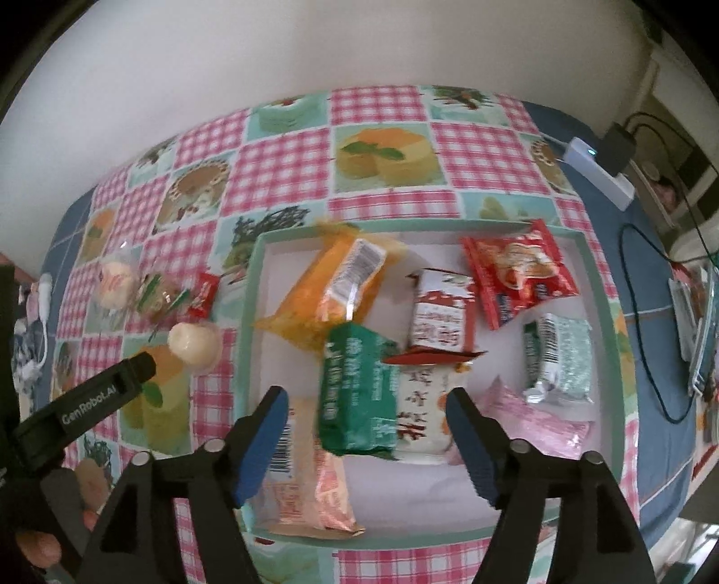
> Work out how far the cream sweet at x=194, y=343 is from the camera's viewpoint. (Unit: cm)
18.2cm.
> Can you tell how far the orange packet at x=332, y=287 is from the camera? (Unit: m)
0.166m.
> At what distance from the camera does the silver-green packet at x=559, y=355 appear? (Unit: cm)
15.4cm.
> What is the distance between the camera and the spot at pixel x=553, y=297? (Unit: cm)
17.7cm.
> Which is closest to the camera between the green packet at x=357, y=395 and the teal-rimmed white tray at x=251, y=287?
The green packet.
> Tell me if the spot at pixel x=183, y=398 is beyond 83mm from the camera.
Yes.
